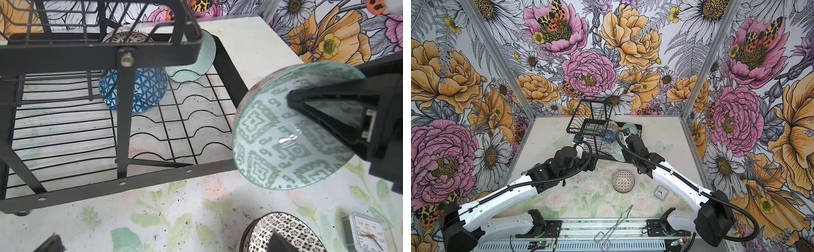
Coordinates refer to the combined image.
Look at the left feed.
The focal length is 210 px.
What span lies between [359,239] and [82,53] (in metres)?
0.468

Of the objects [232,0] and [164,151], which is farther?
[232,0]

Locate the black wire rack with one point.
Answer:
(102, 181)

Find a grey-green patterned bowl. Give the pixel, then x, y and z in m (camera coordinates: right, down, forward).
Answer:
(271,143), at (0.076, 0.018, 0.249)

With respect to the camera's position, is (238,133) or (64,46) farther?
(238,133)

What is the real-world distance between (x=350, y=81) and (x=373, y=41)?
531mm

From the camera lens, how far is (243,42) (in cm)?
63.9

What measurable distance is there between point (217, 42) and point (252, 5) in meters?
0.375

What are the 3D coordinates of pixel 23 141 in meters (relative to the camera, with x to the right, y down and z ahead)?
(-0.283, 0.023, 0.286)

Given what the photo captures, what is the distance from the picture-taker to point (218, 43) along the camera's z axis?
0.480 meters

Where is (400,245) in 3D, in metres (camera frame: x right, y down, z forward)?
(0.344, 0.197, 0.431)

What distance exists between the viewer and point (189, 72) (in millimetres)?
463

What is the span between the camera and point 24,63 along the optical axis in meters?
0.100

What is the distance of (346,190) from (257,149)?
0.320 m

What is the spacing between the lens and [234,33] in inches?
25.65

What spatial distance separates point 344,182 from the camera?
1.536ft

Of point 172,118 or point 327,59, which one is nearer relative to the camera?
point 172,118

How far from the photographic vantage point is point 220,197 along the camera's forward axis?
360 millimetres

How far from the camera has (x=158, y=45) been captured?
125mm
